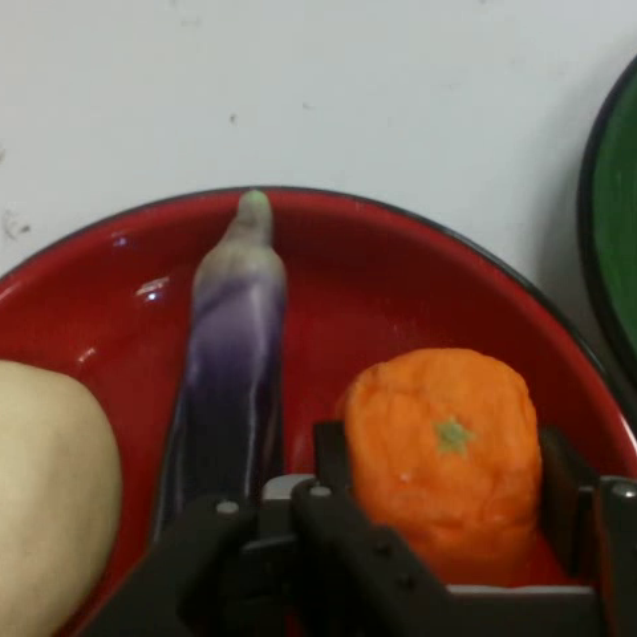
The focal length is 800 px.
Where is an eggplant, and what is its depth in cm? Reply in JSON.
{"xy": [224, 437], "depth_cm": 22.7}
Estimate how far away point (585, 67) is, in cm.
30.2
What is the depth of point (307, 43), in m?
0.334
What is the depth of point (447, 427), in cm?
16.5
